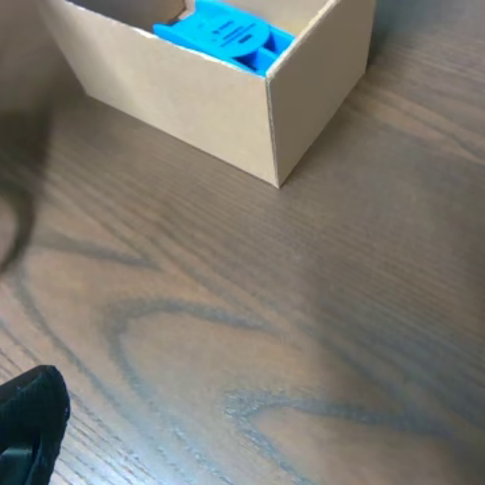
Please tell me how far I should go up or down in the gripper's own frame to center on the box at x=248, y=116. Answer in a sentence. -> The TCP, moving up or down in gripper coordinates to center on the box at x=248, y=116, needs to go 3.0cm up.
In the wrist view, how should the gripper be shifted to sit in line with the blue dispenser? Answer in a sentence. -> Aiming the tool tip at the blue dispenser without moving forward requires 4.5cm to the left and 7.9cm up.
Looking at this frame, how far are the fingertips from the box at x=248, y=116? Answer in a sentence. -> From the end effector fingertips to the box it is 19.8cm.
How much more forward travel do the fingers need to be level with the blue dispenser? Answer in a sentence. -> The approach-axis offset between the TCP and the blue dispenser is 31.0cm.
